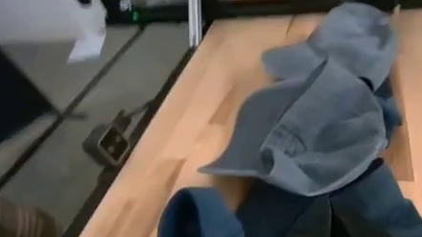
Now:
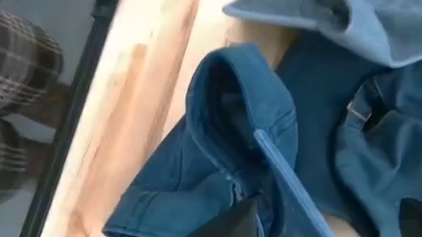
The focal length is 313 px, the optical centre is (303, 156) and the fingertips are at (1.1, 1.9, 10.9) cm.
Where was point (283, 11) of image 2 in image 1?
[239, 166]
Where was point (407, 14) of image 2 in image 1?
[325, 166]
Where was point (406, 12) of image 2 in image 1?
[324, 164]
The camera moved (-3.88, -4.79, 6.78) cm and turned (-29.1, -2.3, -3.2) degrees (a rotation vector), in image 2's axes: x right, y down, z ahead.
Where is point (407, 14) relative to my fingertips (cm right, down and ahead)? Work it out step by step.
Match in image 1: (325, 166)
Lens distortion: small
With the camera's turn undone = (325, 166) rotated by (29.1, 2.3, 3.2) degrees = (346, -4)
Shift in x = 346 - 407 = -61 px
Pixels from centre = 346 - 303 = 43 px
Depth = (focal length · move right - pixels from centre · move ahead) / shift = (313 · (-3.88) - 43 · 6.78) / (-61) = (-1214.44 - 291.54) / (-61) = -1505.98 / (-61) = 24.7 cm
Right of the camera = (x - centre x) · depth / focal length = (407 - 303) · 24.7 / 313 = 8.2 cm
Down from the camera = (y - centre y) · depth / focal length = (14 - 156) · 24.7 / 313 = -11.2 cm
From the fingertips = (right, down, depth) - fingertips = (8.2, -11.2, 24.7) - (1.1, 1.9, 10.9) = (7.1, -13.1, 13.8) cm
Between the fingers? no
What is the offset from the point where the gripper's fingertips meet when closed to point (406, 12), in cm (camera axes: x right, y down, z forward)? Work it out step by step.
Match in image 1: (324, 164)
Lens distortion: small
With the camera's turn undone = (324, 164) rotated by (29.1, 2.3, 3.2) degrees = (345, -6)
Shift in x = 345 - 406 = -61 px
Pixels from centre = 345 - 303 = 42 px
Depth = (focal length · move right - pixels from centre · move ahead) / shift = (313 · (-3.88) - 42 · 6.78) / (-61) = (-1214.44 - 284.76) / (-61) = -1499.2 / (-61) = 24.6 cm
Right of the camera = (x - centre x) · depth / focal length = (406 - 303) · 24.6 / 313 = 8.1 cm
Down from the camera = (y - centre y) · depth / focal length = (12 - 156) · 24.6 / 313 = -11.3 cm
From the fingertips = (right, down, depth) - fingertips = (8.1, -11.3, 24.6) - (1.1, 1.9, 10.9) = (7.0, -13.2, 13.7) cm
Between the fingers? no
